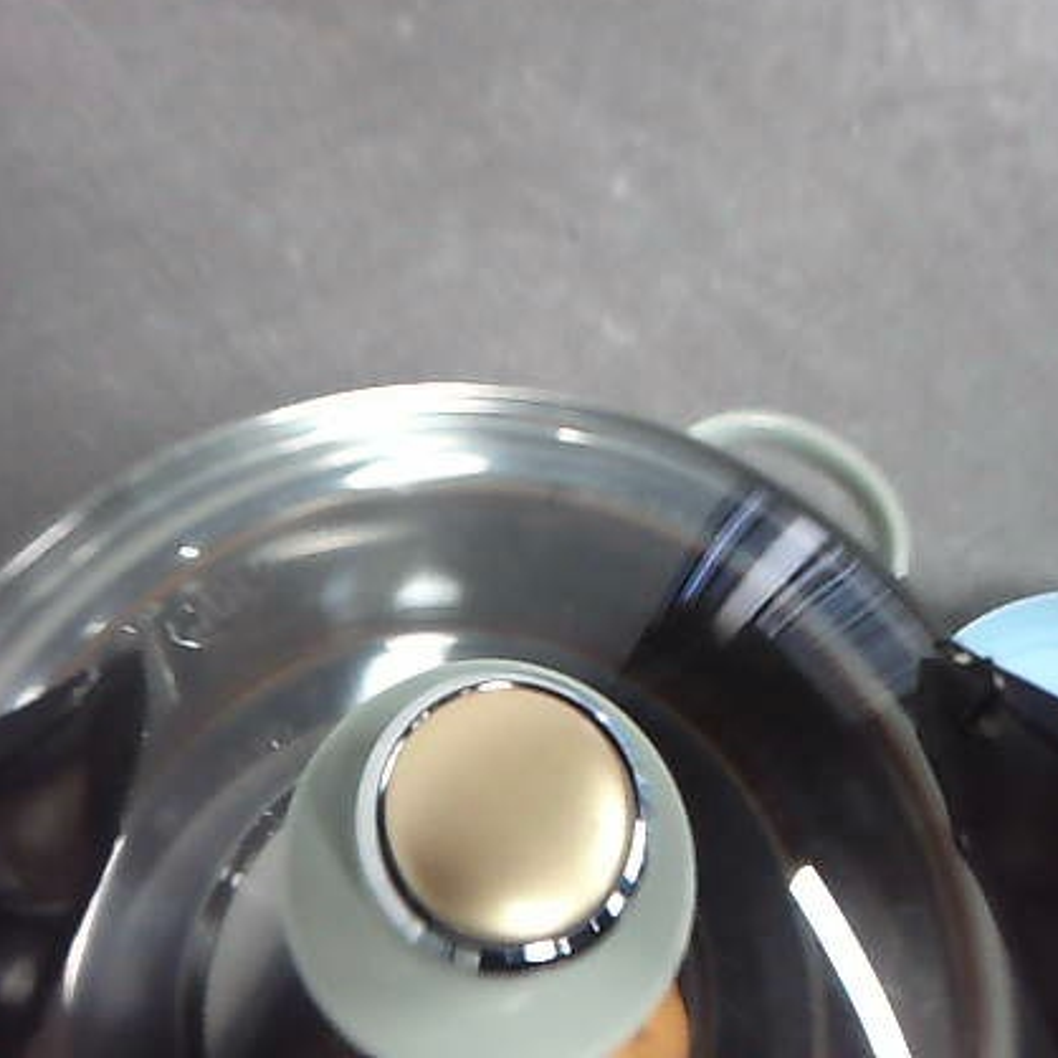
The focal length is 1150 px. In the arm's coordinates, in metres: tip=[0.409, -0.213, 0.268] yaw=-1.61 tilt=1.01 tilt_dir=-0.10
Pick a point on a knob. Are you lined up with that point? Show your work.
Knob: at (499, 816)
Spot straight below the gripper: (506, 845)
Error right in the image: about -0.001 m
Error up in the image: about 0.005 m
Image right, in the arm's axes = (cos(yaw), sin(yaw)) = (cos(-1.61), sin(-1.61)) = (-0.039, -0.999)
Image up, in the arm's axes = (-sin(yaw), cos(yaw)) = (0.999, -0.039)
Move = error right * image right + error up * image up = -0.001 * (-0.039, -0.999) + 0.005 * (0.999, -0.039) = (0.005, 0.001) m
Target = tip + move = (0.409, -0.213) + (0.005, 0.001) = (0.414, -0.212) m
Distance to move = sqrt(0.005^2 + 0.001^2) = 0.005 m
Lined up (within 0.02 m)? 0.005 < 0.02, so yes
